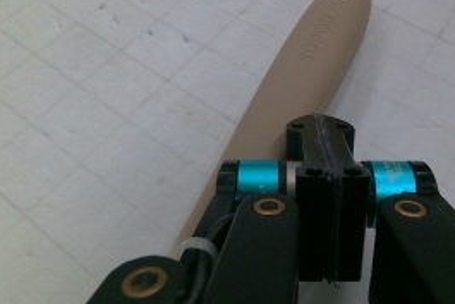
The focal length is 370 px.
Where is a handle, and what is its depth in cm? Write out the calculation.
Pixel: (311, 60)
Endpoints: (275, 61), (334, 95)
Size in pixels = √((334 - 275)² + (95 - 61)²) = 68 px
Real size ≈ 2.0 cm
Distance from the camera = focal length × real size / size in pixels = 370 × 2.0 / 68 = 10.9 cm
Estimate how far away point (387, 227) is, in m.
0.07
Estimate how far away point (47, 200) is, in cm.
10.7
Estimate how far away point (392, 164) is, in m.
0.08
